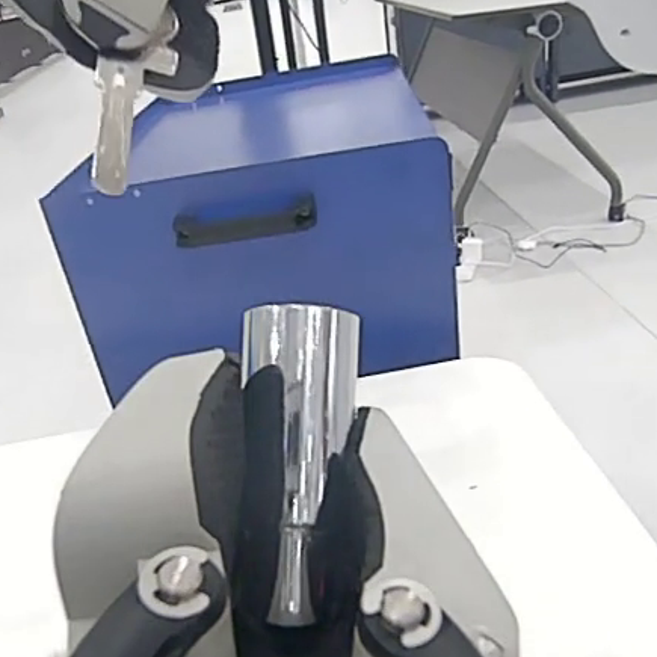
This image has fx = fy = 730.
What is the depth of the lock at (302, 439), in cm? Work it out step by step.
True size: about 5.1 cm
Opposite edges: (302, 304), (302, 623)
Size in pixels = 623 - 304 = 319 px
Distance = focal length * true size / size in pixels = 730 * 5.1 / 319 = 11.7 cm
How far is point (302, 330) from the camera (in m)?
0.121
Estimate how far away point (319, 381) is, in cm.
11.6
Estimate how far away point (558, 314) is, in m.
2.110
